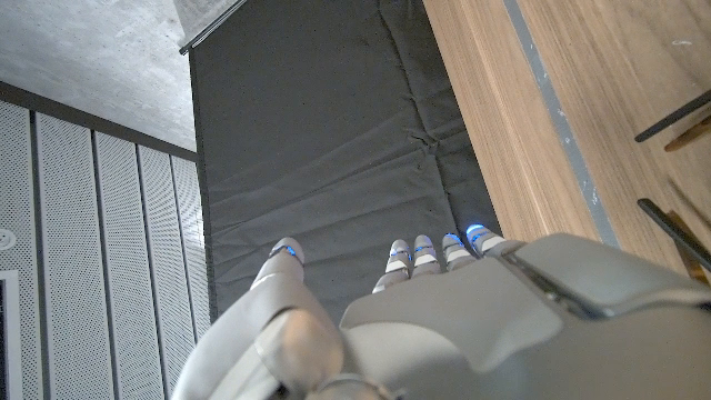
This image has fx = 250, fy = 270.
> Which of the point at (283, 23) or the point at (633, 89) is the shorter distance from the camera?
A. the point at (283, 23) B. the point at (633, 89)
B.
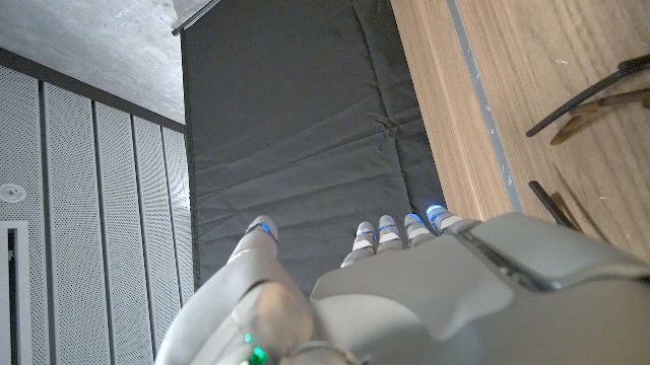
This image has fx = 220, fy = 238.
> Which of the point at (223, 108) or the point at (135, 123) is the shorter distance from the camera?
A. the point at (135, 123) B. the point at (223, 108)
B.
